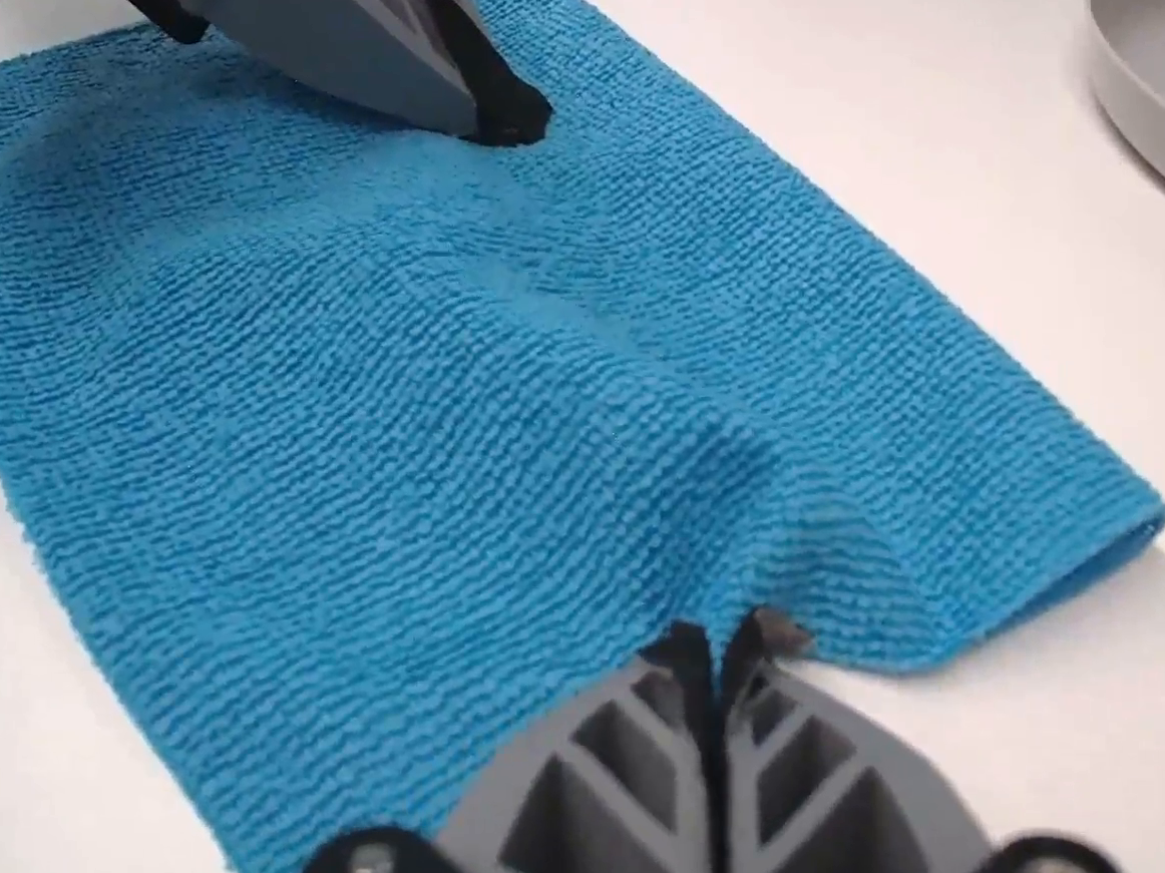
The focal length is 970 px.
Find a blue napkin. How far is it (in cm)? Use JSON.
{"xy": [377, 428], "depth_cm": 13.8}
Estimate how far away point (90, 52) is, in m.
0.21
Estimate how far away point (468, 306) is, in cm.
15.2
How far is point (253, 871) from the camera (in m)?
0.10
